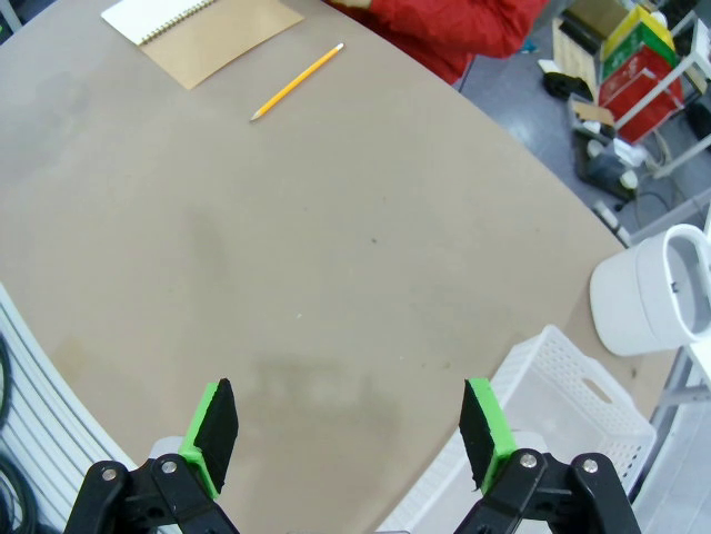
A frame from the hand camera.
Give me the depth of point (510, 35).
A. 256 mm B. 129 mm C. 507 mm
C
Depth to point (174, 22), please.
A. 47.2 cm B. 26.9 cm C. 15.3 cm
A
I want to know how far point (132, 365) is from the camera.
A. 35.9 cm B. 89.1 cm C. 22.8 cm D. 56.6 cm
A
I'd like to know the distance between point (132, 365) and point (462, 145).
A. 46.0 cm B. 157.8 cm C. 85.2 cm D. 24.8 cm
A
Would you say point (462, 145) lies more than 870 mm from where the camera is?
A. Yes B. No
B
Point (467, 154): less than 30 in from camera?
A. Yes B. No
A
